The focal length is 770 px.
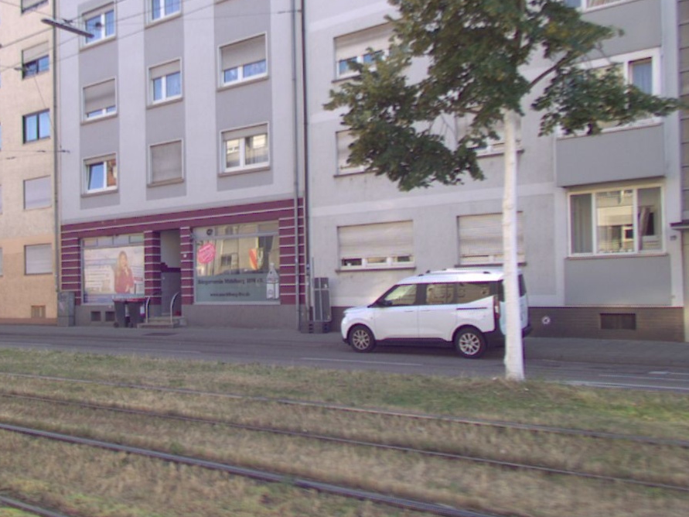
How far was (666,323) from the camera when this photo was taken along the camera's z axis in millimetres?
18526

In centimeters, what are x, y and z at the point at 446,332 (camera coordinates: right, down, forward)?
(214, 157, 1743)

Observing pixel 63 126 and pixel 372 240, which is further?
pixel 63 126

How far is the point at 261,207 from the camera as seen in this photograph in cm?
2465

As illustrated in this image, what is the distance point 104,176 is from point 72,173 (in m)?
1.85

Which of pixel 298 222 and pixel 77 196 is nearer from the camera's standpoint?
pixel 298 222

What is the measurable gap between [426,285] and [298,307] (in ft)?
22.7

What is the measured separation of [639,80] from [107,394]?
784 cm

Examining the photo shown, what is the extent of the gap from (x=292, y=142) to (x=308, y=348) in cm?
688

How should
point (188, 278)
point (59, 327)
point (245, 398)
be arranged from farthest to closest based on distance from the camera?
1. point (59, 327)
2. point (188, 278)
3. point (245, 398)

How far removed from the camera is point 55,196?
1192 inches

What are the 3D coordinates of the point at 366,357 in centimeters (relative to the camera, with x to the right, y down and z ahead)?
(43, 212, 1746)

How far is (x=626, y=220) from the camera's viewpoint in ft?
70.4

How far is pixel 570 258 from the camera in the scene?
1964 cm

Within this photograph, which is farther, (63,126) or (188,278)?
(63,126)

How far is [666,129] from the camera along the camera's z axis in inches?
727

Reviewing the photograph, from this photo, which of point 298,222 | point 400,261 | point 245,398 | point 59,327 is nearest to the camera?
point 245,398

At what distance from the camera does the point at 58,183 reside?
30174mm

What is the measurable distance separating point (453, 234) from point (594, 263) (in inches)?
139

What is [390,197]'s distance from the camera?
22248 mm

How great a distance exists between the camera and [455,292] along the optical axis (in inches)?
681

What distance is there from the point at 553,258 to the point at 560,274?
398mm

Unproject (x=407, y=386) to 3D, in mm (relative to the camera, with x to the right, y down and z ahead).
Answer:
(802, 1662, 10573)
